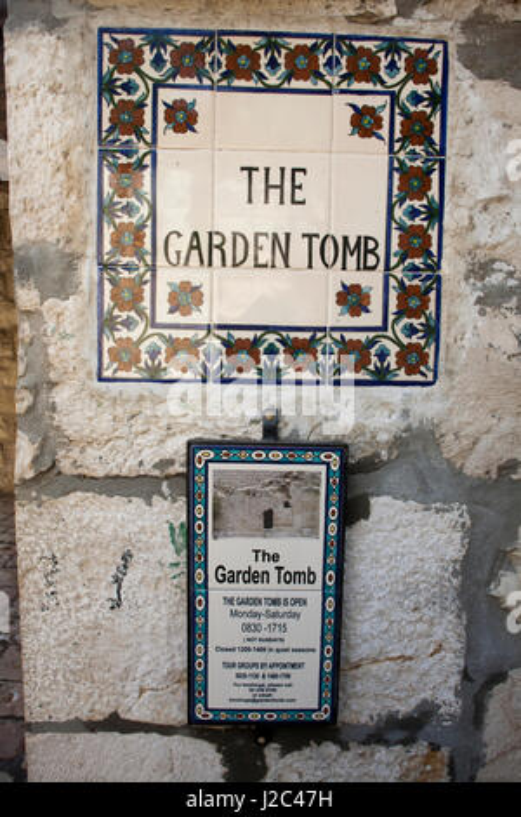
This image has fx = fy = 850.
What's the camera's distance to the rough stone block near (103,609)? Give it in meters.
1.129 m.

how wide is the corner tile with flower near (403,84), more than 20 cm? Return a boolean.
False

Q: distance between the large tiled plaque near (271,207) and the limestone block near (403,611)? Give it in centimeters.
56.3 cm.

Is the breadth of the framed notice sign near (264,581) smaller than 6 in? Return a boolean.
False

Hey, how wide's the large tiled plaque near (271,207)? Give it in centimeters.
45.6 cm.

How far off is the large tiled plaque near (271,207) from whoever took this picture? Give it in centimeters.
108.9 cm.

